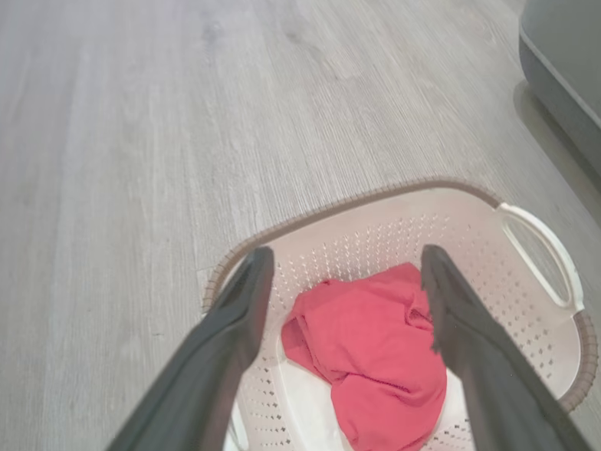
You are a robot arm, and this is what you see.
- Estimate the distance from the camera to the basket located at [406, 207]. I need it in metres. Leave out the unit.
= 0.370
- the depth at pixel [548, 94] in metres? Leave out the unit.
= 0.491
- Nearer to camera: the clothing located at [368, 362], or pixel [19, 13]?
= clothing located at [368, 362]
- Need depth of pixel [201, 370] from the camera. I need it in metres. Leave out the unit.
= 0.074
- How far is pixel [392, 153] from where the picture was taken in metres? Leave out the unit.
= 0.574
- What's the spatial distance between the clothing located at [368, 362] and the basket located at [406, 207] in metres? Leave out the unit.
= 0.159
